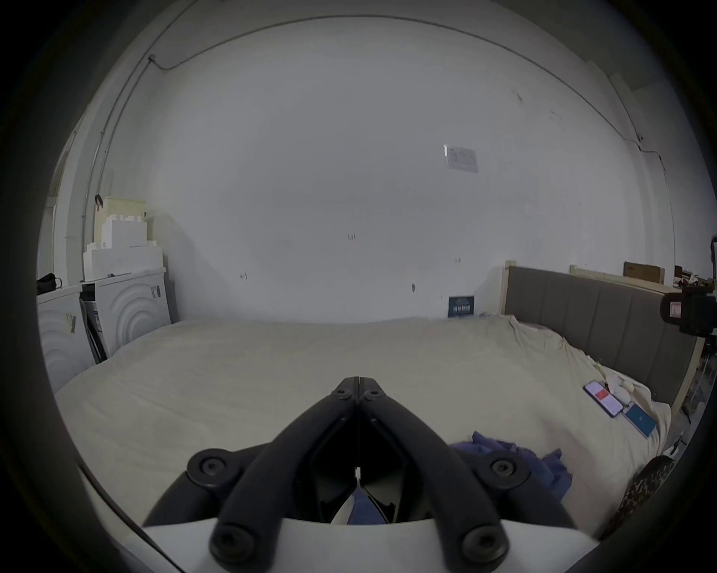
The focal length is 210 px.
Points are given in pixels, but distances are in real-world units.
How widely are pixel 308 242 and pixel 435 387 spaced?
0.919 metres

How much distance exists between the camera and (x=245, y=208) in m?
1.062

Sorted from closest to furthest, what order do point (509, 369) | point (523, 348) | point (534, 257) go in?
1. point (509, 369)
2. point (523, 348)
3. point (534, 257)

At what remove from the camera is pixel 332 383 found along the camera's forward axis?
21.95 inches

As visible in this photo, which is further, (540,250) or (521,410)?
(540,250)

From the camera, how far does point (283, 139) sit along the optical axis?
1001 mm

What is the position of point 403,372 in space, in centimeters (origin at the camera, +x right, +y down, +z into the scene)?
(13.4, 26.3, 60.7)

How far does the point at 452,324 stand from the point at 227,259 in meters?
1.321

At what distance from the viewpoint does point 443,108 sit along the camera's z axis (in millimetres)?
968

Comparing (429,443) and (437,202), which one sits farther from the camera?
(437,202)

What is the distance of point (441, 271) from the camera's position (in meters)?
1.138

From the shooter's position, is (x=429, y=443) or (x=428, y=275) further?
(x=428, y=275)

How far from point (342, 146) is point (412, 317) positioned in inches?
41.51

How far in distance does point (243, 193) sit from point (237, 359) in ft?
3.075

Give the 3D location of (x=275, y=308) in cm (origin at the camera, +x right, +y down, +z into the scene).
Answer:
(-48.0, 12.4, 115.3)

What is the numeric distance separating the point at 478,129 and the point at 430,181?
595 mm

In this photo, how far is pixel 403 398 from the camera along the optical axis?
19.00 inches

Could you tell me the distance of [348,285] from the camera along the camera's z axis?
1141 millimetres

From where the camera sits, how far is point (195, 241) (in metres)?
1.081

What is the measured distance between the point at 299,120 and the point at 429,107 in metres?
0.811

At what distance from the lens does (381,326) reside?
1.033m

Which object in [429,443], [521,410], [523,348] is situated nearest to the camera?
[429,443]

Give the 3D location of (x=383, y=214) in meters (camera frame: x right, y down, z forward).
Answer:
(0.130, -0.388, 1.085)
